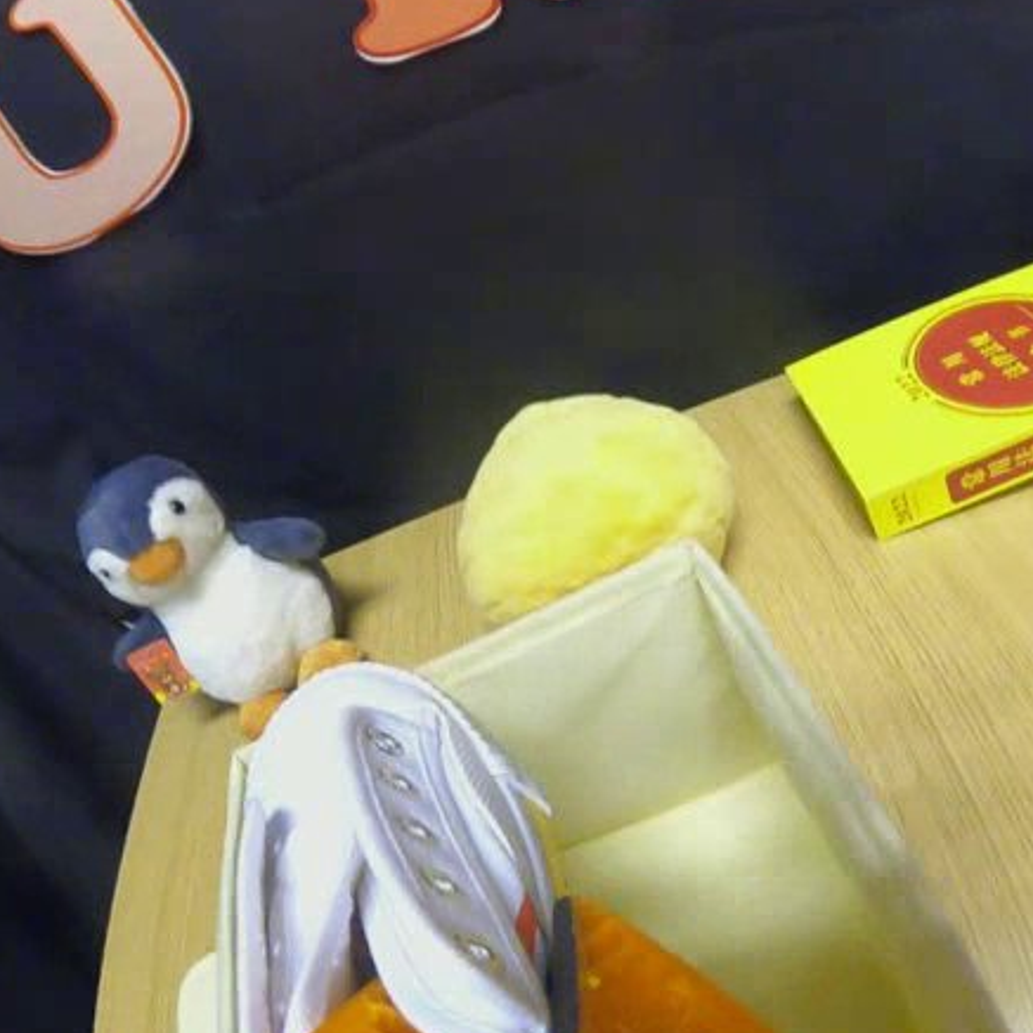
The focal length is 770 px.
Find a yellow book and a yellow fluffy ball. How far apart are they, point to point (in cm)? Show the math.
Yellow book: pixel (1005, 386), depth ≈ 39.3 cm
Yellow fluffy ball: pixel (589, 497), depth ≈ 39.9 cm
Gap across the image ≈ 27.1 cm
Depth gap = 39.9 - 39.3 = 0.6 cm
Distance = √(gap across the image² + depth gap²) = √(27.1² + 0.6²) = 27.1 cm
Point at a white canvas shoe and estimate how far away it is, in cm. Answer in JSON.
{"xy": [400, 842], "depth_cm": 12.7}
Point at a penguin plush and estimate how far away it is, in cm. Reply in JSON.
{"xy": [211, 594], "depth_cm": 49.2}
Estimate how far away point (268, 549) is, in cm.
51.1
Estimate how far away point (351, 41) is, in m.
0.438
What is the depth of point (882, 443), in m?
0.424
